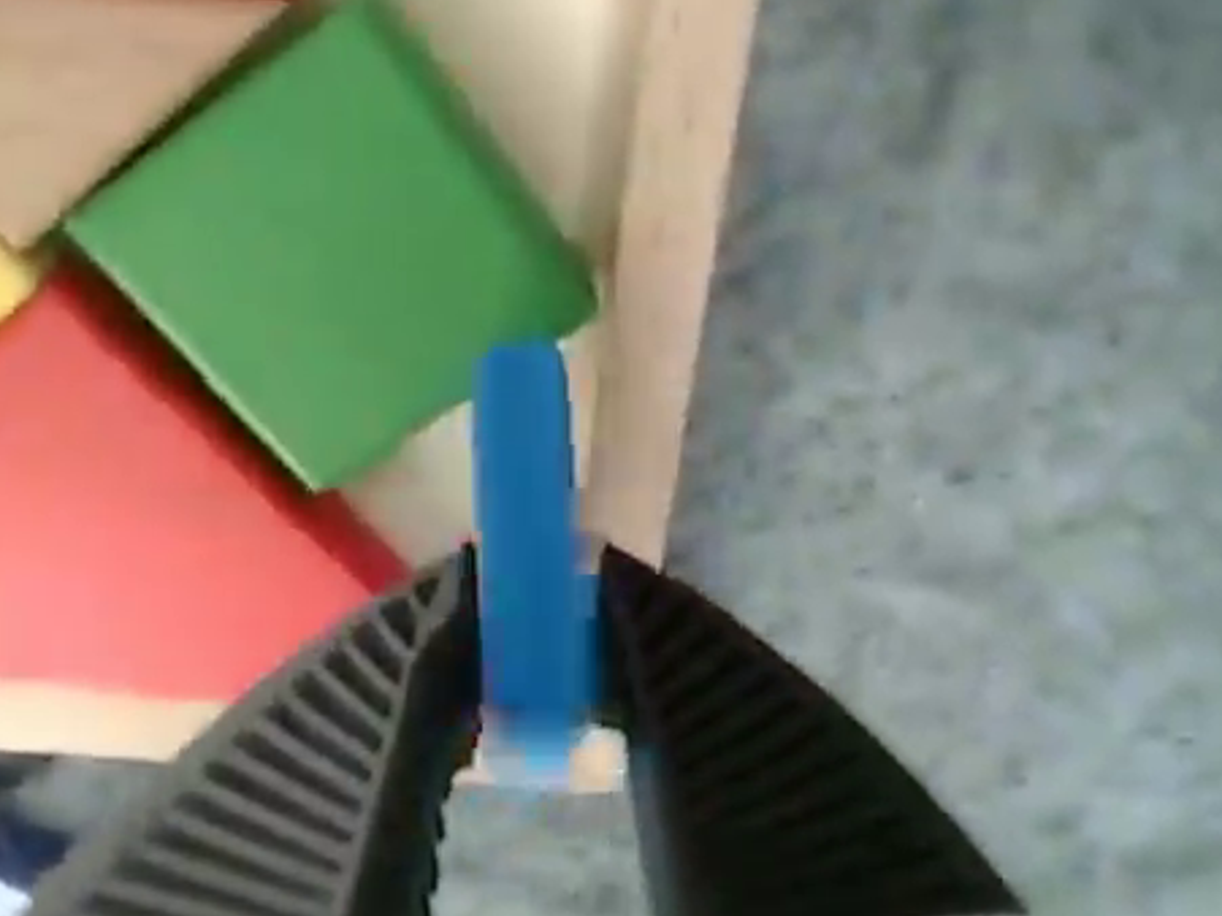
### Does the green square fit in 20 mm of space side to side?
nope

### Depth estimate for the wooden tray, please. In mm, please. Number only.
111

